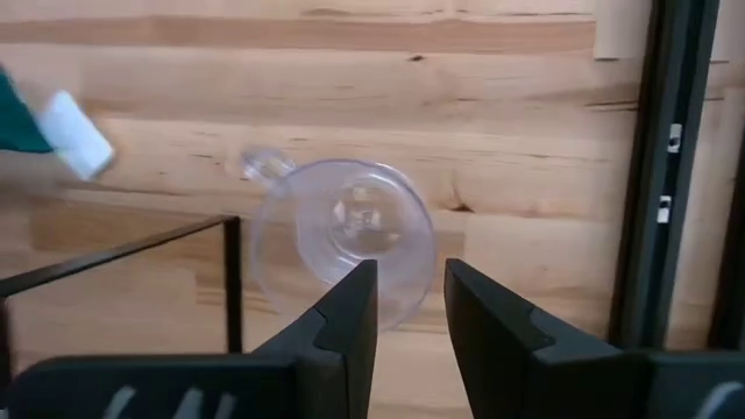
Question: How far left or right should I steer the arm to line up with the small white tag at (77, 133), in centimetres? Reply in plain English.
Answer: Measured left/right from the fingertips, the small white tag at (77, 133) sits 20.2 centimetres left.

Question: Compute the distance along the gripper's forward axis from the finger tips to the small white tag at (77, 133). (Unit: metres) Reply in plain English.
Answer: Depth-wise, along the approach, the small white tag at (77, 133) lies in front of the fingers by 0.142 metres.

